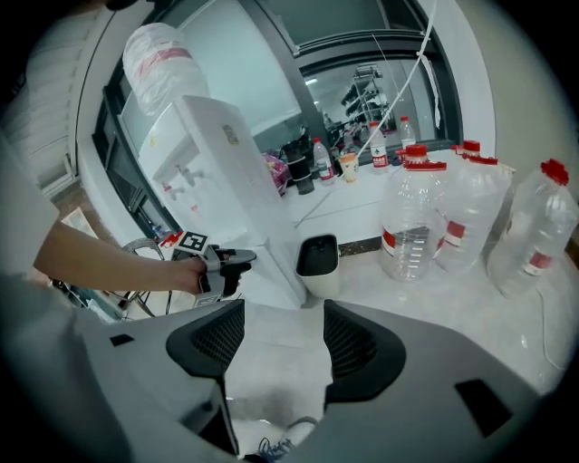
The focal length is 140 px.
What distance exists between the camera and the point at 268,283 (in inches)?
20.24

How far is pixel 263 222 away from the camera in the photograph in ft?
1.36

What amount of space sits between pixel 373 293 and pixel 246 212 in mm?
593

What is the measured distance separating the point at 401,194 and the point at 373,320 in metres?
0.45

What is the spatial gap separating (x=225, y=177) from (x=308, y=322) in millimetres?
608

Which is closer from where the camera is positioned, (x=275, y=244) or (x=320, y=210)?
(x=275, y=244)

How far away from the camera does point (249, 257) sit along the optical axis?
0.33m

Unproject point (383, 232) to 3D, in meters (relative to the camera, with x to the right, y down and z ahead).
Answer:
(0.368, 0.003, 0.475)

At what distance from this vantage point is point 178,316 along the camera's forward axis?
0.07 metres

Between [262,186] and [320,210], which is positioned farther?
[320,210]

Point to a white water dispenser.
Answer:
(226, 171)

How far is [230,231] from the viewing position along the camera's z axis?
420mm

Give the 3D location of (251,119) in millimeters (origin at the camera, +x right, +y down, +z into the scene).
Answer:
(-237, -703, 700)

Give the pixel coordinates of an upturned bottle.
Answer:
[162, 53]

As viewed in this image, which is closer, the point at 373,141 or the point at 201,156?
the point at 201,156

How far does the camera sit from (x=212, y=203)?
376 millimetres

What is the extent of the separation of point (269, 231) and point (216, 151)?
10.72 inches

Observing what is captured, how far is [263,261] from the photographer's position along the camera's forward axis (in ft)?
1.44

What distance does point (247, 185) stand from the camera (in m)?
0.38
